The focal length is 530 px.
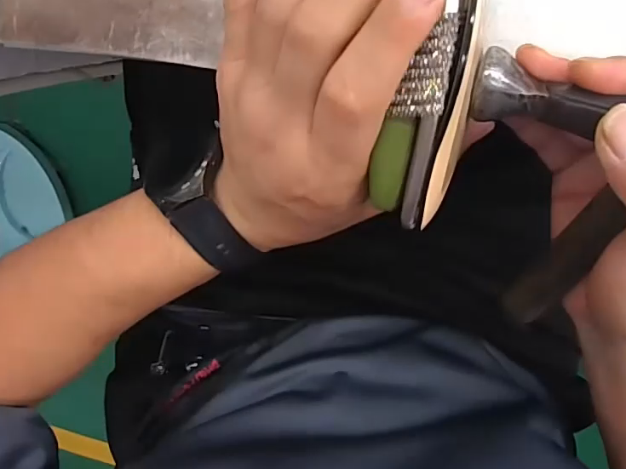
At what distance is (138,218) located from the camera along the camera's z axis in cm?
25.0

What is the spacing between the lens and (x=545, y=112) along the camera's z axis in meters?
0.175

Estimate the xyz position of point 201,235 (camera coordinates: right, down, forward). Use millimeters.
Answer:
(-53, 1, 247)

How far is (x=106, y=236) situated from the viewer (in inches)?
9.78

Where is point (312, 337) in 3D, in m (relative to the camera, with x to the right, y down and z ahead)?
(-0.001, 0.065, 0.327)

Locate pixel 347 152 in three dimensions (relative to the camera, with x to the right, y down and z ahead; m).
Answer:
(0.011, -0.027, 0.172)

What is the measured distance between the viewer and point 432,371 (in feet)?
1.000

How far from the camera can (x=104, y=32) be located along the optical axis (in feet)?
0.759

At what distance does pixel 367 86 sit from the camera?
5.97 inches

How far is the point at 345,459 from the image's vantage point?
23.7 cm

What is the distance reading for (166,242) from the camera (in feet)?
0.811

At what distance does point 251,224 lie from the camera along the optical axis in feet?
0.792
